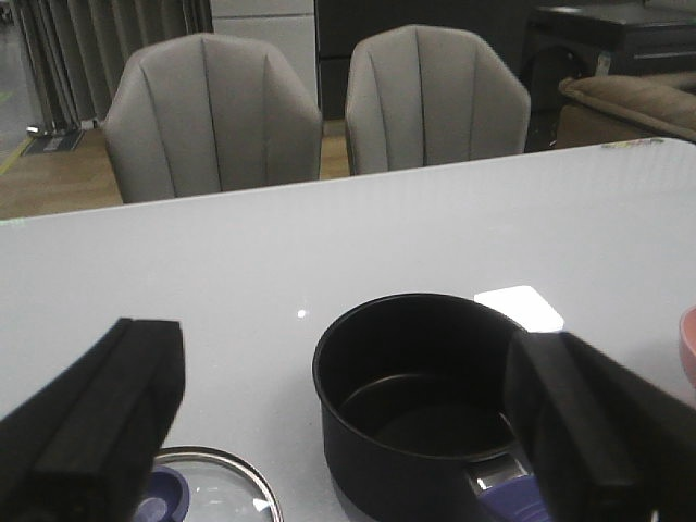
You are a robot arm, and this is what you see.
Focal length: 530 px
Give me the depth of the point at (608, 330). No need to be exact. 21 in.
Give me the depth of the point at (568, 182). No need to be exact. 35 in.
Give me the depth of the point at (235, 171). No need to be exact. 52 in.
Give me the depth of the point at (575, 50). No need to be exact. 81 in.
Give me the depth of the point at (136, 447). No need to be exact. 3 in.
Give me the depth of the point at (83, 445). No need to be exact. 3 in.
